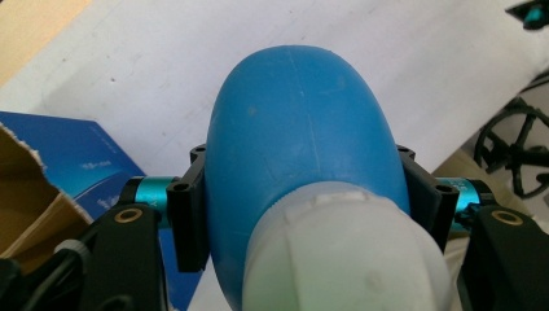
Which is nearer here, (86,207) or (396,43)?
(86,207)

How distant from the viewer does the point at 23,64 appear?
384 mm

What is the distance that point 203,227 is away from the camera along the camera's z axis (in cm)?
8.9

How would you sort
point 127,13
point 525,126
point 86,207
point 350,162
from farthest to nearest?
1. point 525,126
2. point 127,13
3. point 86,207
4. point 350,162

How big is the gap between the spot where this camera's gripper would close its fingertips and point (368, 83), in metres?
0.336

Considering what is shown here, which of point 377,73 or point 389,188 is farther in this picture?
point 377,73

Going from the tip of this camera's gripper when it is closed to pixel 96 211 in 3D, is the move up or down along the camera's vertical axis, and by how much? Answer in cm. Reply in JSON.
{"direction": "down", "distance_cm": 4.3}

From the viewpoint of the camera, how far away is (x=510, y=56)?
412 mm

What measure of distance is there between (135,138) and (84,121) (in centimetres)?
6.3

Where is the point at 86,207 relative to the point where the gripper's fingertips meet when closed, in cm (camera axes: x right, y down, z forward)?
(-17.5, 3.8, 13.1)

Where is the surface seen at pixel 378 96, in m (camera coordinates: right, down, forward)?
(0.151, -0.086, 0.407)

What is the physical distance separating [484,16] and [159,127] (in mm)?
495

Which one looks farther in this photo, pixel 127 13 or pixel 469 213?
pixel 127 13

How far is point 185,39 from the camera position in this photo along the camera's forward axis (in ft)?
1.270

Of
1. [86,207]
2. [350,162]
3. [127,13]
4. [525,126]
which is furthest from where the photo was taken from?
[525,126]

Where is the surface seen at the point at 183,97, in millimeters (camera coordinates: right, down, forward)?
(-128, -81, 394)

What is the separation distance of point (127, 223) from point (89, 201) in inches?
9.14

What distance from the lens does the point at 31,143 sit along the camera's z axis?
0.245 meters

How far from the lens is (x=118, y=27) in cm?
38.2

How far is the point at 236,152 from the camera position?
81 mm

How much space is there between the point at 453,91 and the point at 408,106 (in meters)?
0.072

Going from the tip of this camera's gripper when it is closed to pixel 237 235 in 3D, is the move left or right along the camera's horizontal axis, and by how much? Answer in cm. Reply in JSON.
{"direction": "left", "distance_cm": 2.0}

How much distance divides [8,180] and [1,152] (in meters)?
0.044

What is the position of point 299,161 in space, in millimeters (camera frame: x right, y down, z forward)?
(7, 2, 77)

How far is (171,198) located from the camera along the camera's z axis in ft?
0.261

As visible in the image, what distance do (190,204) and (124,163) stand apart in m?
0.339

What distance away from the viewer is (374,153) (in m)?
0.082
